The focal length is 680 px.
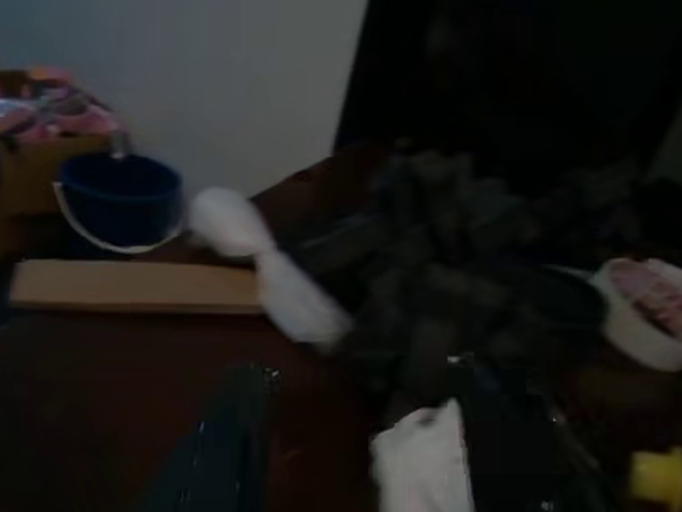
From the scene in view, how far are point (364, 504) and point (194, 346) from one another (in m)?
0.130

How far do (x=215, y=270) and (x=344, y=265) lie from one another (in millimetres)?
84

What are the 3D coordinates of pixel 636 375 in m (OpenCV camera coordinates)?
(0.192, 0.078, 0.444)

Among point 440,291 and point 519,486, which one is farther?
point 440,291

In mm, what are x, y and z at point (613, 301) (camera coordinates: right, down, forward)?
(184, 31, 464)

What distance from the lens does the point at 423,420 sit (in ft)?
0.993

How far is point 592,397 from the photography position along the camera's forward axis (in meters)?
0.408

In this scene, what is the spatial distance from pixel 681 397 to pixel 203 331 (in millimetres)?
302

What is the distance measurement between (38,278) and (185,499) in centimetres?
35.0

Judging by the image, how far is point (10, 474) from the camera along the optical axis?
0.257 m

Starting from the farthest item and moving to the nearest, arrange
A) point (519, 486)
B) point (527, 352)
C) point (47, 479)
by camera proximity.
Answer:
point (527, 352)
point (47, 479)
point (519, 486)

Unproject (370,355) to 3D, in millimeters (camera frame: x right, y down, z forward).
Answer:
(15, 50, 332)

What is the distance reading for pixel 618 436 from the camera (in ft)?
1.235

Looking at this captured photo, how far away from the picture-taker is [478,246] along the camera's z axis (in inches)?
15.67

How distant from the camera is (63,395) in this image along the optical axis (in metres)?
0.304

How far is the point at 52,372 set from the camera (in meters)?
0.316

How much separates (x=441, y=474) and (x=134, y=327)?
184 mm

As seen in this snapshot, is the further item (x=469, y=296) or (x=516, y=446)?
(x=469, y=296)

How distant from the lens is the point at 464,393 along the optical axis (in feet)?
0.317

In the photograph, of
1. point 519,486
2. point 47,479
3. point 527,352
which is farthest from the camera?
point 527,352

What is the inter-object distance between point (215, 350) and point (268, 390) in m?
0.265

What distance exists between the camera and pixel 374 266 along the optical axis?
1.292ft
